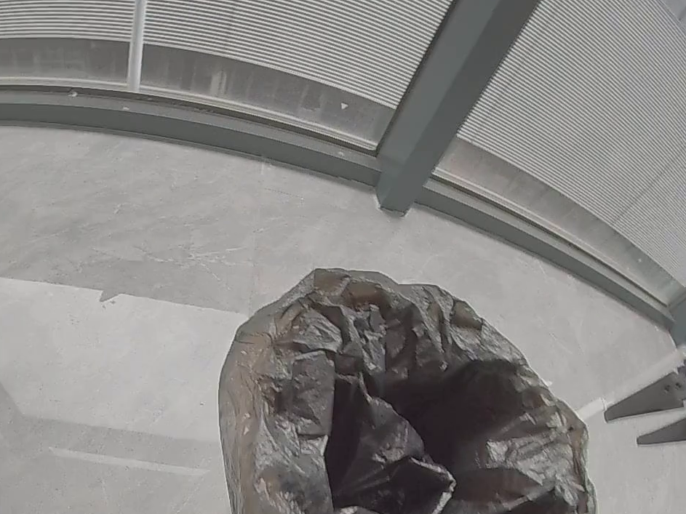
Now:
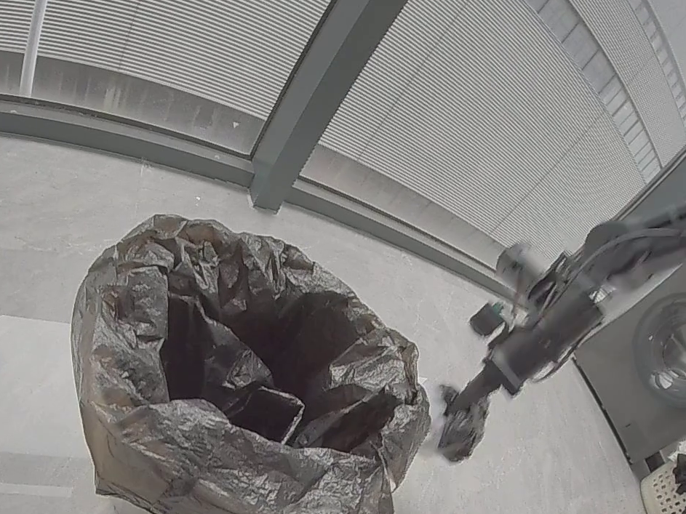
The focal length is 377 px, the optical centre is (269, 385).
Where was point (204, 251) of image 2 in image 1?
[371, 320]
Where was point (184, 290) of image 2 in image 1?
[348, 370]
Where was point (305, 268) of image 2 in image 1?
[473, 328]
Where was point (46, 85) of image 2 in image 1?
[153, 75]
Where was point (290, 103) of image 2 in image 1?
[420, 98]
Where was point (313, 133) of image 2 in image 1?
[447, 132]
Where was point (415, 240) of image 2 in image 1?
[548, 244]
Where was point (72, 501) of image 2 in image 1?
out of view
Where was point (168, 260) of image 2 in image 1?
[335, 340]
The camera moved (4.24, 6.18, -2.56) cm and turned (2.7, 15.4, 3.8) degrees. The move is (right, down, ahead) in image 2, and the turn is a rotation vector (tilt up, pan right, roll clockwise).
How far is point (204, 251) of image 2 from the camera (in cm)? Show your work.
In image 1: (371, 320)
Lens distortion: small
With the camera's turn undone = (371, 320) rotated by (-2.7, -15.4, -3.8) degrees = (263, 337)
Parallax in y = 337 - 251 = 86 px
Pixels from centre = 337 - 385 = -48 px
Depth = (focal length * move down - pixels from centre * move ahead) / parallax = (377 * 6.18 - (-48) * (-2.56)) / 86 = (2329.86 - 122.88) / 86 = 2206.98 / 86 = 25.7 cm
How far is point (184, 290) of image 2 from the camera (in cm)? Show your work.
In image 1: (348, 370)
Lens distortion: small
With the camera's turn undone = (348, 370) rotated by (-2.7, -15.4, -3.8) degrees = (245, 386)
Parallax in y = 386 - 290 = 96 px
Pixels from centre = 386 - 385 = 1 px
Depth = (focal length * move down - pixels from centre * move ahead) / parallax = (377 * 6.18 - 1 * (-2.56)) / 96 = (2329.86 - (-2.56)) / 96 = 2332.42 / 96 = 24.3 cm
